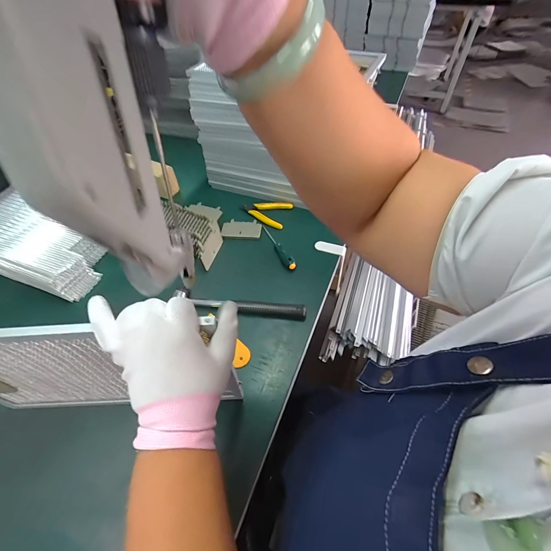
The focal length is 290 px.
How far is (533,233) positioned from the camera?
182 mm

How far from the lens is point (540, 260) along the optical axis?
7.00 inches

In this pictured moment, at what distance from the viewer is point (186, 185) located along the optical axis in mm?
726

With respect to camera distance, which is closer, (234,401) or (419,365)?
(419,365)

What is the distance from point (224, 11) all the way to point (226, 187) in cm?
58.3

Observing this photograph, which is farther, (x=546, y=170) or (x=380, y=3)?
(x=380, y=3)

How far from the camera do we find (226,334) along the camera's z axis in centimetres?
26.9

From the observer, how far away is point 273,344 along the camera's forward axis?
471 millimetres

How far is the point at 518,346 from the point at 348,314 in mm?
432

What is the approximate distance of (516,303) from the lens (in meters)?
0.185

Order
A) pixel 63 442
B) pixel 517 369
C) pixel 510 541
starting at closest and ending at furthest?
pixel 510 541 → pixel 517 369 → pixel 63 442

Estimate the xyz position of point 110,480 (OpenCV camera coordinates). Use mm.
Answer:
(-210, 261, 368)

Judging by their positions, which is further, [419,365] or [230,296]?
[230,296]

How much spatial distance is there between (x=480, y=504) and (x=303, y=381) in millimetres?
391

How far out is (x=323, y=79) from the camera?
188mm

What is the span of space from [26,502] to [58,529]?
62 millimetres

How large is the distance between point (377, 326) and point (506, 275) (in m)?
0.425

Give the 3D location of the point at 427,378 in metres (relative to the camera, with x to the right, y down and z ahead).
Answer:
(0.112, 0.076, 0.213)

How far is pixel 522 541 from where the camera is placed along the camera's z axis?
12.9 centimetres

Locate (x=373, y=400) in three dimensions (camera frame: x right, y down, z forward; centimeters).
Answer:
(8.4, 10.7, 24.7)

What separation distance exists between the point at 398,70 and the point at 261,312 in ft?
4.181

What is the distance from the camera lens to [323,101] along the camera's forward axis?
0.650 ft

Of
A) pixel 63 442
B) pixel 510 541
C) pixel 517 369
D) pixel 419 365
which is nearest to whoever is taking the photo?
pixel 510 541
